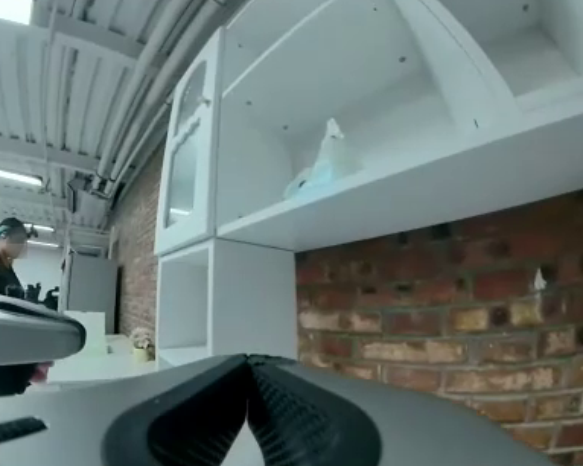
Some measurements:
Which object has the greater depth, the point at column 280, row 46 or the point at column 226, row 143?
the point at column 226, row 143

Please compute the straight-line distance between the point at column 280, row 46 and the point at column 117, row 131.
approximately 190.4 centimeters

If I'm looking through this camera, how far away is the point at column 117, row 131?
approximately 150.7 centimeters

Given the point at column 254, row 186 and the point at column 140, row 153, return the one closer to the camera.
the point at column 254, row 186

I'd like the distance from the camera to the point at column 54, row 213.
approximately 287.8 centimeters

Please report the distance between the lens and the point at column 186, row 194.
approximately 48.6 centimeters

